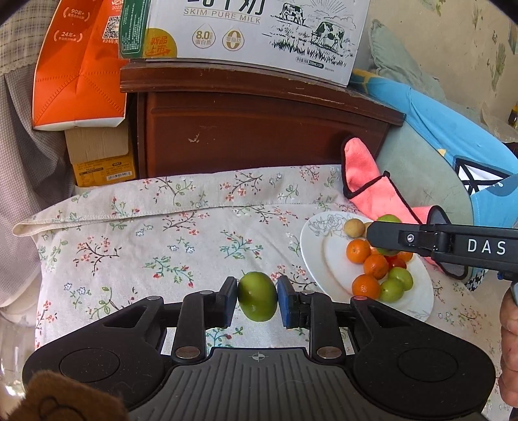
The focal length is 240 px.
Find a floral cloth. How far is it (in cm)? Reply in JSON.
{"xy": [145, 245], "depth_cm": 24.4}
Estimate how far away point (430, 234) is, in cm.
9.9
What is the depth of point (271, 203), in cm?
35.7
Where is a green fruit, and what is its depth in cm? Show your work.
Pixel: (257, 296)
Edges: (257, 271), (257, 322)
Size in pixels = 322 - 271 = 51 px
Physical size ≈ 3.2 cm
Distance from the camera = focal length * physical size / size in pixels = 240 * 3.2 / 51 = 15.1 cm
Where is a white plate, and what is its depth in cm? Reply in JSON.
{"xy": [315, 255], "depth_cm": 26.9}
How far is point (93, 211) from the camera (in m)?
0.243
